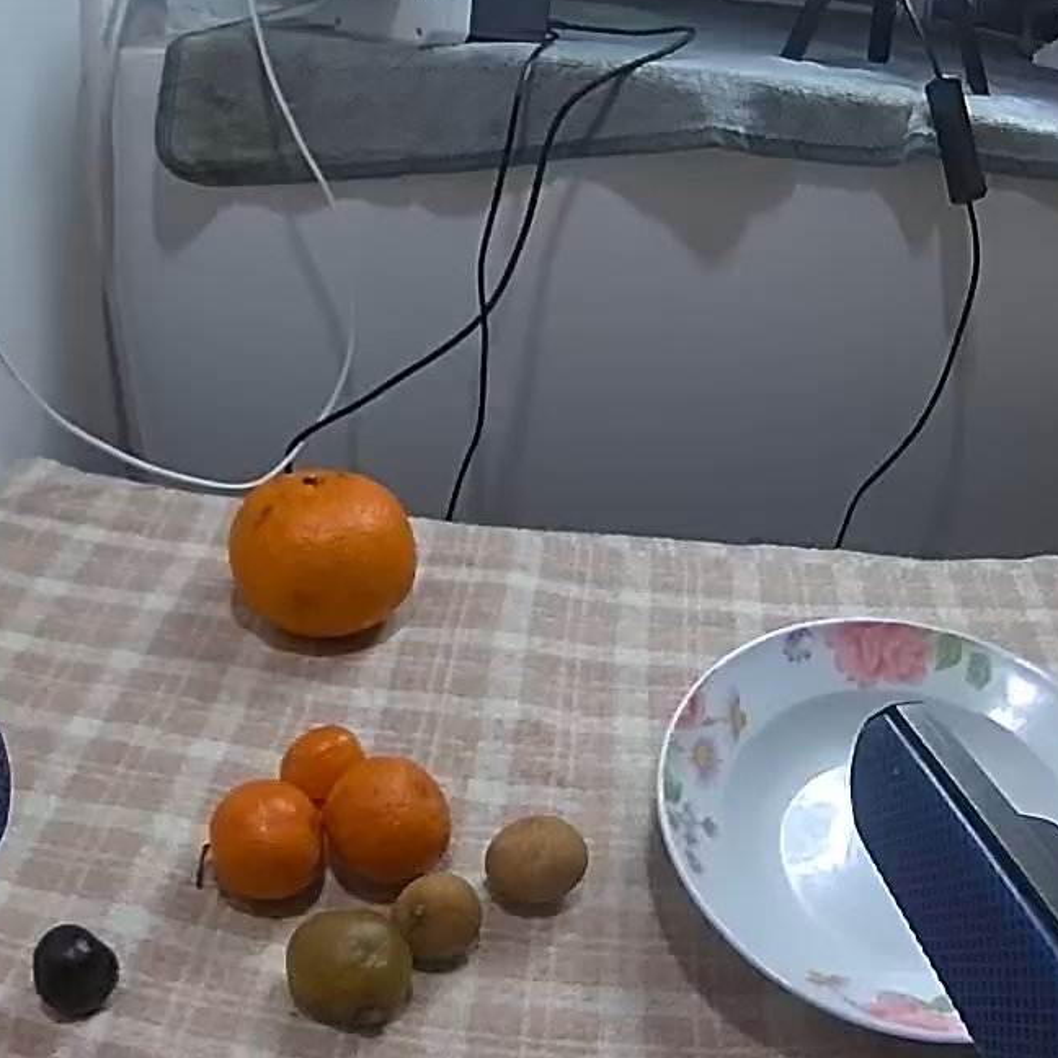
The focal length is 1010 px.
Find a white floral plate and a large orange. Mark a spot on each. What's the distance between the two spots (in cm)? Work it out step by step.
White floral plate: pixel (756, 753), depth ≈ 31.5 cm
Large orange: pixel (320, 547), depth ≈ 37.0 cm
Gap across the image ≈ 16.4 cm
Depth gap = 37.0 - 31.5 = 5.5 cm
Distance = √(gap across the image² + depth gap²) = √(16.4² + 5.5²) = 17.3 cm
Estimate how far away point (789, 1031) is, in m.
0.23
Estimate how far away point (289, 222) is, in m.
0.57
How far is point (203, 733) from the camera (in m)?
0.34
